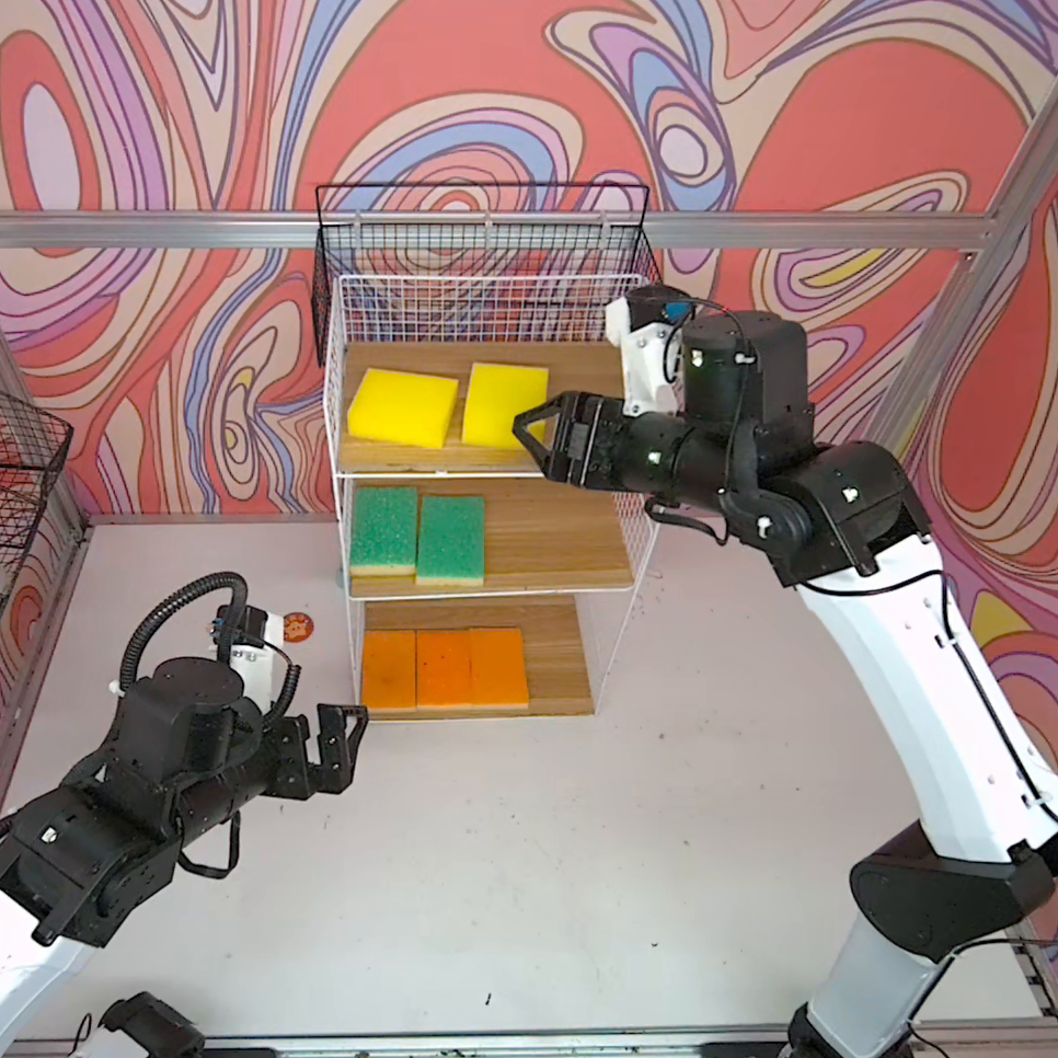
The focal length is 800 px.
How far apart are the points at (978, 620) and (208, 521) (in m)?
1.07
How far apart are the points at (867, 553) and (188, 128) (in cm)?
81.0
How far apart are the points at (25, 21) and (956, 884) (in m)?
1.05
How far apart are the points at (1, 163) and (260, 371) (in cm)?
35.9
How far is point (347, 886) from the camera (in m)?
0.90
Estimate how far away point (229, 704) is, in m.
0.50
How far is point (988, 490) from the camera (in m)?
0.94
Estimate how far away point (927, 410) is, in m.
1.09
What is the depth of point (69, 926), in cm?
43.1
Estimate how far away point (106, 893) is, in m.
0.45
